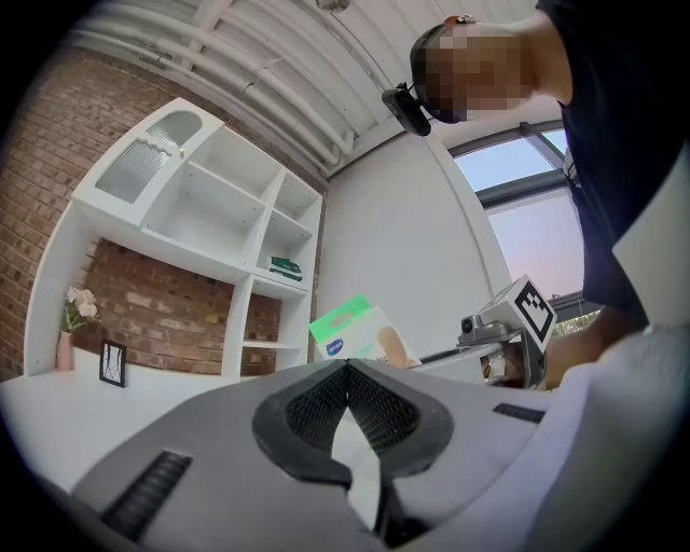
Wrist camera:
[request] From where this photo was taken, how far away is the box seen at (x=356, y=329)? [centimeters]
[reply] 16.6 centimeters
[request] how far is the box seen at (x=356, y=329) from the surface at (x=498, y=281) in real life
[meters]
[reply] 0.746 meters
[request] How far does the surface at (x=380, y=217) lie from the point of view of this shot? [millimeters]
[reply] 1102 millimeters
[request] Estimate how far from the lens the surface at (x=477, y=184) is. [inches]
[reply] 39.6 inches
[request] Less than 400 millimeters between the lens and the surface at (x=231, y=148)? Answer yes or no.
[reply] No
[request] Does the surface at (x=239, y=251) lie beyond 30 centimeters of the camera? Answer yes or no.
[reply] Yes
